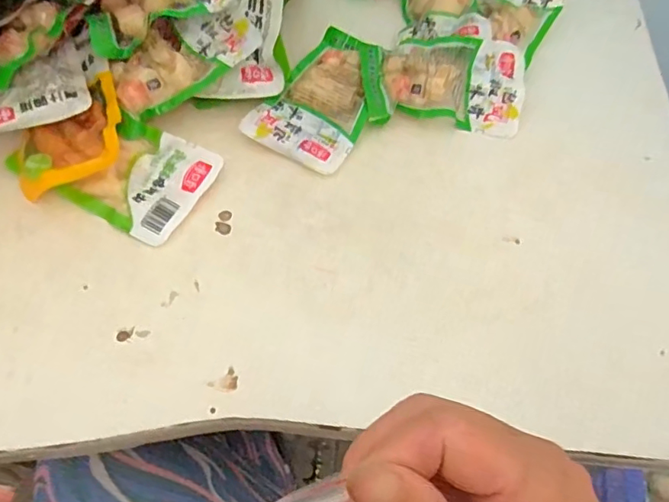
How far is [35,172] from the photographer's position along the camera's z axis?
371 mm

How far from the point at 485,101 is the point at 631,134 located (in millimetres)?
119

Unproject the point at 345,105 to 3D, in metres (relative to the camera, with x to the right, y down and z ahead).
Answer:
(0.009, -0.110, 0.407)

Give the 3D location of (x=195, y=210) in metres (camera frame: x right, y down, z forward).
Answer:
(-0.096, -0.028, 0.373)

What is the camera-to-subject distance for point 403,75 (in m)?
0.409

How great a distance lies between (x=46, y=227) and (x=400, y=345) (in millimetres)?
251

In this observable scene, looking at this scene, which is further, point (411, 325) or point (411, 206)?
point (411, 206)

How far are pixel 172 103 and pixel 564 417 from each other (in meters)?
0.339

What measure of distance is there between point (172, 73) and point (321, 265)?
181 mm

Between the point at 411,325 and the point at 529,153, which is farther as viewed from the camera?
the point at 529,153

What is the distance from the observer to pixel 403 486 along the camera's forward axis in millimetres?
163

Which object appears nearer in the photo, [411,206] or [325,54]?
[411,206]

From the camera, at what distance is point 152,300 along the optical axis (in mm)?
341

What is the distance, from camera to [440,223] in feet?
1.215

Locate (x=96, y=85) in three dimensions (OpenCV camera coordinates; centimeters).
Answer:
(-17.5, -12.1, 39.6)

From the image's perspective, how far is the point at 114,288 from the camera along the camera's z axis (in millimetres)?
344

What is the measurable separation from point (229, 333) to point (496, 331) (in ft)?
0.543

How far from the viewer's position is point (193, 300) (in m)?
0.342

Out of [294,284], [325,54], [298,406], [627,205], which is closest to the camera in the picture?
[298,406]

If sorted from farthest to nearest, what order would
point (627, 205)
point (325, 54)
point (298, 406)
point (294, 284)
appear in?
point (325, 54), point (627, 205), point (294, 284), point (298, 406)

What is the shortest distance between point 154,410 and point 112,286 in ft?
0.288

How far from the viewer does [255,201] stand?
38.0 centimetres

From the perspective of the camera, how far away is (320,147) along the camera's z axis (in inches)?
15.77
